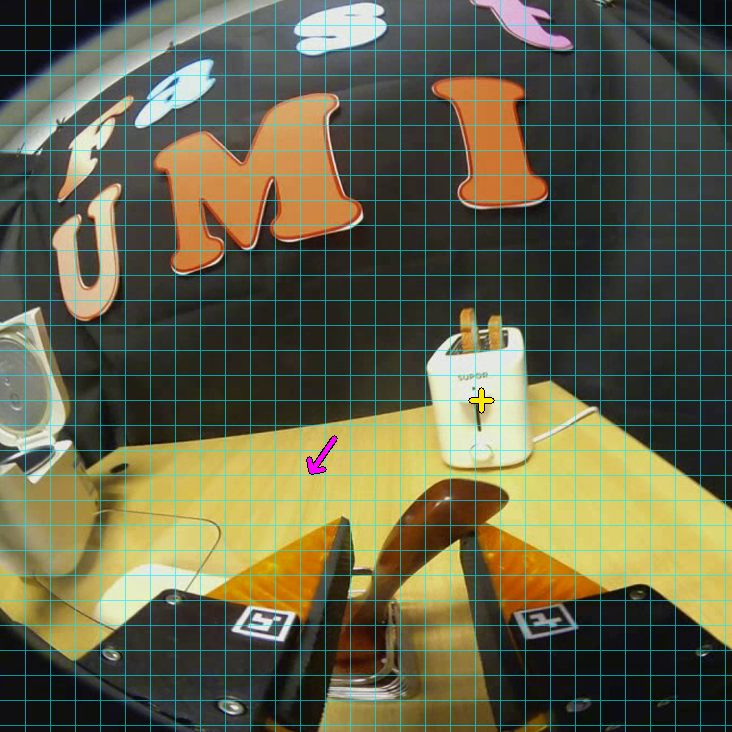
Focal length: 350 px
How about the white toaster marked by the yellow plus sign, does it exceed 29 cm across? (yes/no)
no
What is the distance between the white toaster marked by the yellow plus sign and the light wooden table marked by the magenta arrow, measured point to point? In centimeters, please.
29
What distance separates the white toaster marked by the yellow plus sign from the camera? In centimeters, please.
39
